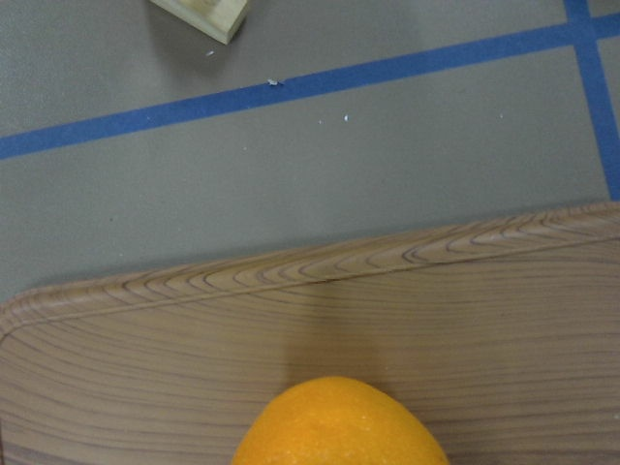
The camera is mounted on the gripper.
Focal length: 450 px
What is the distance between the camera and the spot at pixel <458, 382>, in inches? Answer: From the lens, the spot at pixel <458, 382> is about 7.0 inches away.
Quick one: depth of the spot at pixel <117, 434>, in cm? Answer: The spot at pixel <117, 434> has a depth from the camera of 18.4 centimetres.
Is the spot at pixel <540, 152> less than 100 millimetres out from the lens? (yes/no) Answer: no
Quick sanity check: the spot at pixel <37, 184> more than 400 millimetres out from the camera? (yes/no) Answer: no
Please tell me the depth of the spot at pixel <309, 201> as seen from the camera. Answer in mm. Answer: The z-distance from the camera to the spot at pixel <309, 201> is 198 millimetres.
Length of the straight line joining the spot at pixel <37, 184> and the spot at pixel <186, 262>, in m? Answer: The real-world distance between the spot at pixel <37, 184> and the spot at pixel <186, 262> is approximately 0.078 metres.
